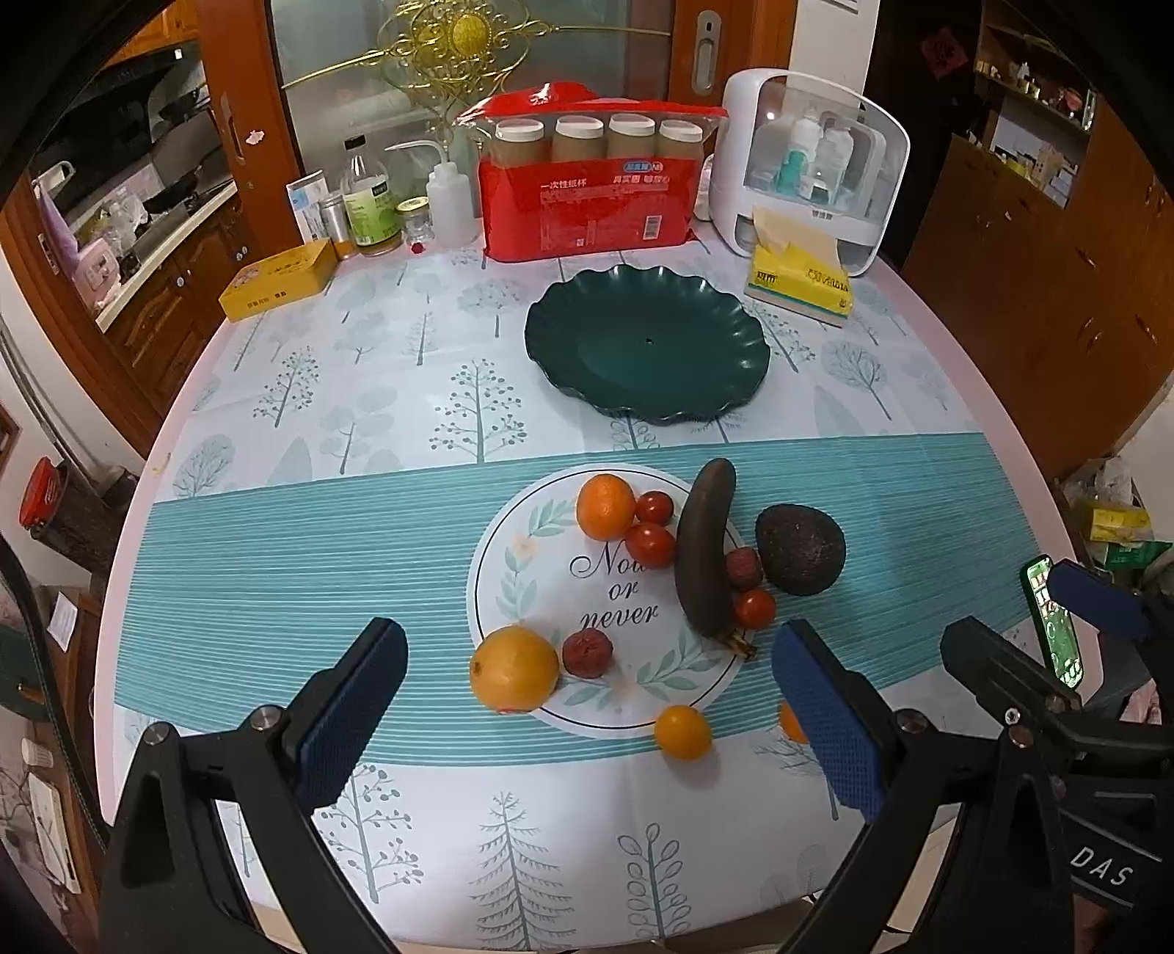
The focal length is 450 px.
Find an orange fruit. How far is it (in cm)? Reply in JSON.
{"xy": [605, 508], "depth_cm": 29.5}
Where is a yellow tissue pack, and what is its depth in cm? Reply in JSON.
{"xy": [797, 273], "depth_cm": 44.6}
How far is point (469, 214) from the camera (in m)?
0.53
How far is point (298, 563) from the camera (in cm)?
30.7
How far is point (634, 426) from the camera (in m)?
0.38
